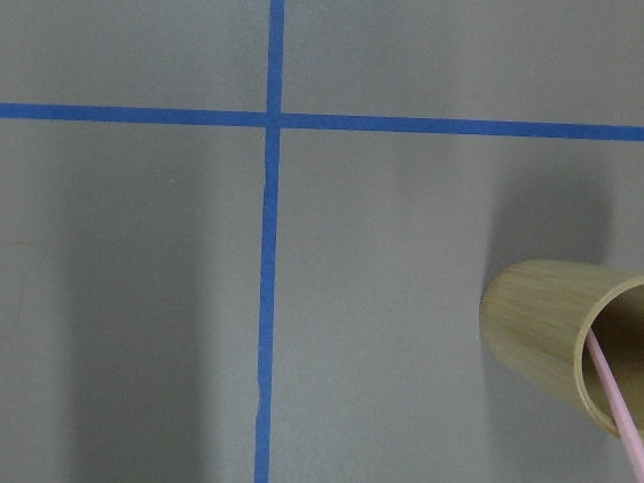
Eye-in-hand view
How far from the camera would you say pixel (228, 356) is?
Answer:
~365 millimetres
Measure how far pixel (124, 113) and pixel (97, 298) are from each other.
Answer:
~128 millimetres
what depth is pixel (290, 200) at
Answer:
~365 millimetres
